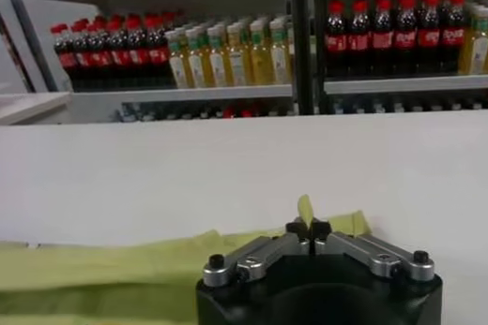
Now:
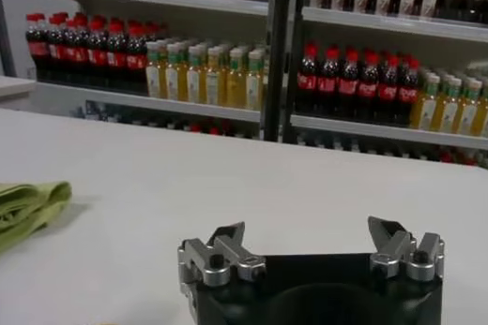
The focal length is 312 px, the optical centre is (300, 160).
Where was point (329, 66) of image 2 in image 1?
[359, 20]
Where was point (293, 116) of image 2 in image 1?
[326, 83]
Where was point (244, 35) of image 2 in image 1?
[263, 5]
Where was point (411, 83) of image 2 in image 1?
[457, 22]
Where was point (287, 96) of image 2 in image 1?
[317, 62]
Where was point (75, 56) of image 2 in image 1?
[101, 61]
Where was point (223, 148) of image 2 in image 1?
[258, 131]
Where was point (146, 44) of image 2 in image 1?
[165, 34]
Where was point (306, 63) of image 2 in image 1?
[333, 22]
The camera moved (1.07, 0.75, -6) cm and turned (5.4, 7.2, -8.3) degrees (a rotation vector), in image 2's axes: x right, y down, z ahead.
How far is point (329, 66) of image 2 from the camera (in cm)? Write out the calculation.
Match in image 1: (359, 20)
Lens distortion: small
Corrected for the turn = (359, 20) rotated by (-5.4, -7.2, 8.3) degrees = (334, 63)
Parallax in x = 334 - 329 = 5 px, too small to triangulate
Estimated depth ~ 106.6 cm
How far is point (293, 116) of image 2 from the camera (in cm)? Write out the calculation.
Match in image 1: (326, 83)
Lens distortion: small
Corrected for the turn = (326, 83) rotated by (-5.4, -7.2, 8.3) degrees = (295, 115)
Parallax in x = 295 - 293 = 2 px, too small to triangulate
Estimated depth ~ 107.6 cm
